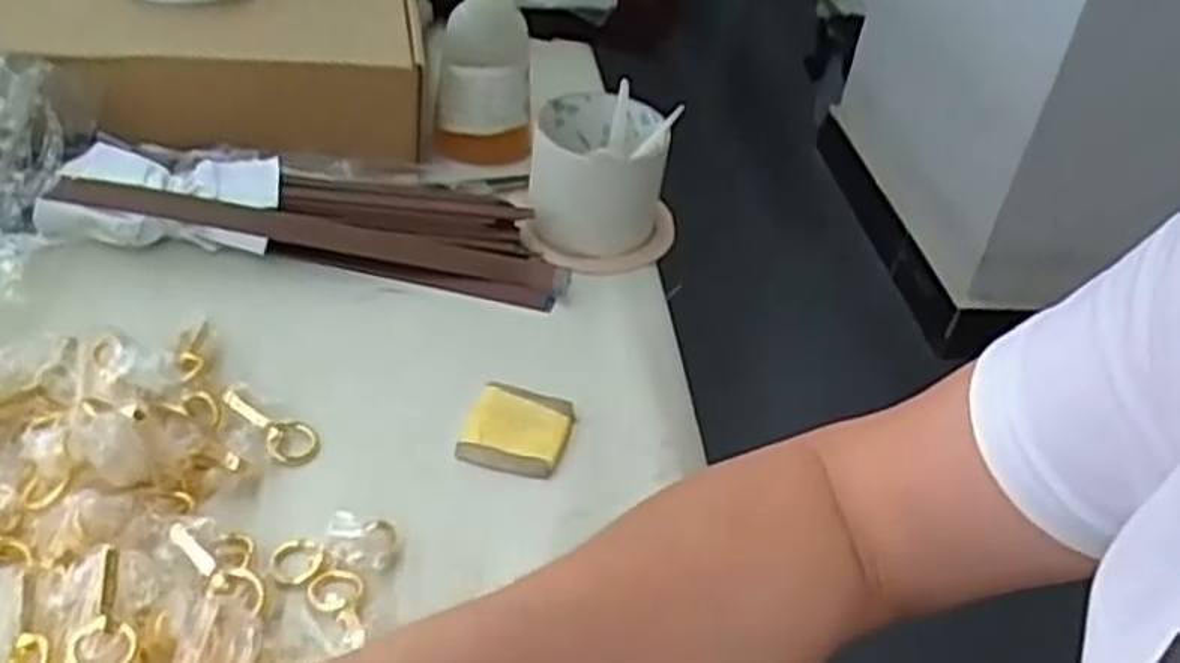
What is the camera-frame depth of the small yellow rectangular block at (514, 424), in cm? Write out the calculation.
Opposite edges: (465, 418), (566, 444)
Actual size across the view ≈ 5.0 cm
Size in the image = √((566 - 465)² + (444 - 418)²) = 104 px
Focal length ≈ 1010 px
Depth = focal length × actual size / size in the image = 1010 × 5.0 / 104 = 48.6 cm
